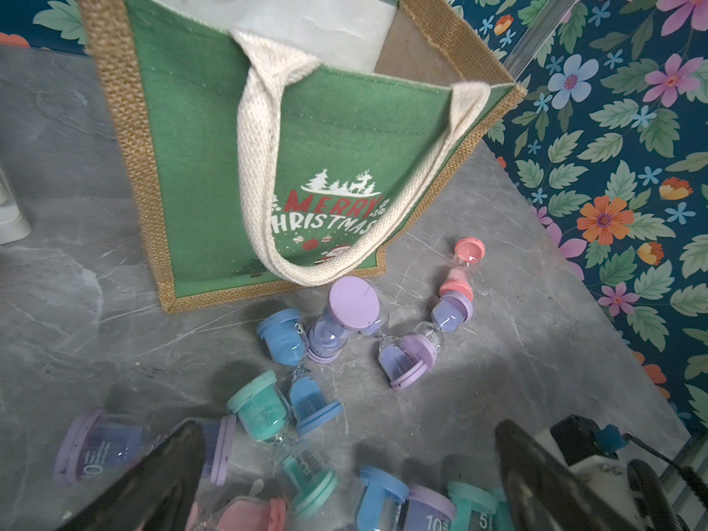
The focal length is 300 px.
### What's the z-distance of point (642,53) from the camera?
504 mm

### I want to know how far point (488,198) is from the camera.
593 mm

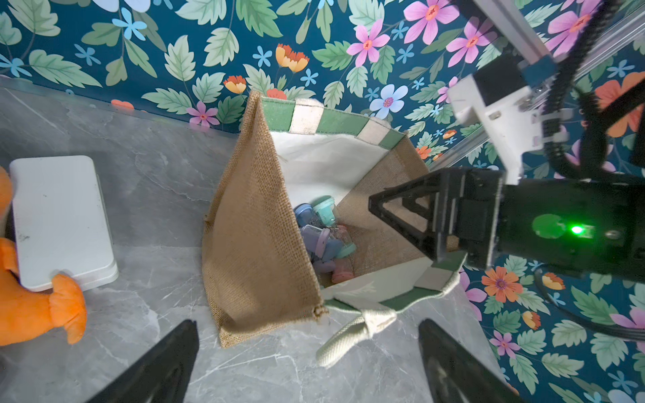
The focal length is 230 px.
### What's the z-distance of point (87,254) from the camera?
233 mm

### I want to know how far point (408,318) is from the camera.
484 mm

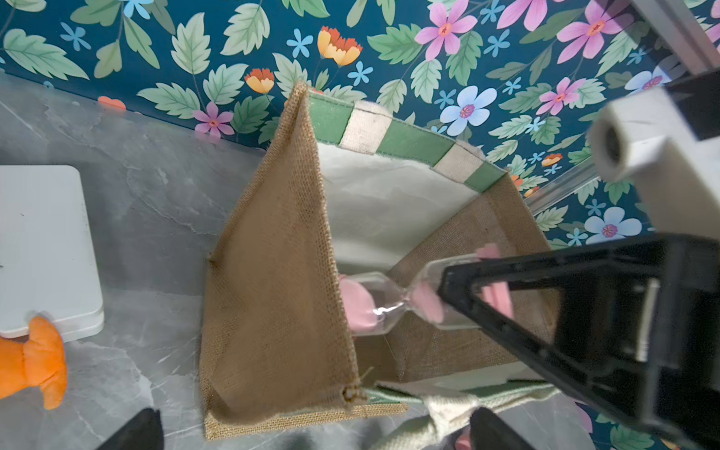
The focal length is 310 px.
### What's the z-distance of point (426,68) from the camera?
479 mm

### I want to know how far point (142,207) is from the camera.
336 mm

